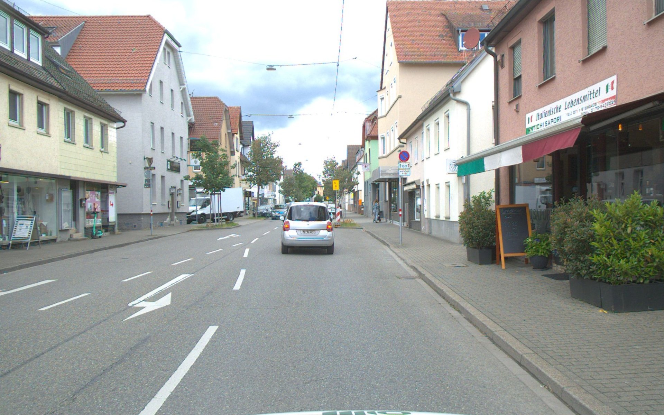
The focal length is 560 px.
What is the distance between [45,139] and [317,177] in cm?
4140

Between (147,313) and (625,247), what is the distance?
647 centimetres

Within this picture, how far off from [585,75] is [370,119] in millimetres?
50973

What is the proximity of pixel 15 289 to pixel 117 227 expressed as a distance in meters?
19.5

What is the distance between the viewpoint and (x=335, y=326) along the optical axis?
7092 mm

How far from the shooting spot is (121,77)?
34.0 m

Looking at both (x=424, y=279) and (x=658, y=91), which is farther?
(x=424, y=279)

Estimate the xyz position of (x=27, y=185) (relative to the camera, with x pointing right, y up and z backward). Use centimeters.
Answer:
(-1252, 70, -2258)

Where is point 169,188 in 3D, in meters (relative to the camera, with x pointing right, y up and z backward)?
(-11.74, 1.01, -38.94)

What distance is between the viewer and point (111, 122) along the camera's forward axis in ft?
95.2

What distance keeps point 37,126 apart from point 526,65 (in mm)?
18665

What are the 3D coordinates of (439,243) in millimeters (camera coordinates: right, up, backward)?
(3620, -1353, -19829)

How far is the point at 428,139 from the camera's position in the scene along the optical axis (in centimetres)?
2571

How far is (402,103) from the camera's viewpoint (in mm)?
35779

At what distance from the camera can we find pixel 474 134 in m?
19.7

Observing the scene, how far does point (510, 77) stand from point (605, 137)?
15.9ft

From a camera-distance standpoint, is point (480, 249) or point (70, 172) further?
point (70, 172)

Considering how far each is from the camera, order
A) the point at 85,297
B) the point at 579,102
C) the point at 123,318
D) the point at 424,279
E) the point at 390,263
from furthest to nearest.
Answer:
the point at 390,263 → the point at 424,279 → the point at 579,102 → the point at 85,297 → the point at 123,318

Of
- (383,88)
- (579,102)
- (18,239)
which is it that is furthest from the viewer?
(383,88)

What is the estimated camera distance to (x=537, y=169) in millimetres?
15011

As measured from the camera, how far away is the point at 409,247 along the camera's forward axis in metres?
19.2

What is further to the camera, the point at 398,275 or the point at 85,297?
the point at 398,275

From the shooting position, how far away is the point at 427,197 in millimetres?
25727
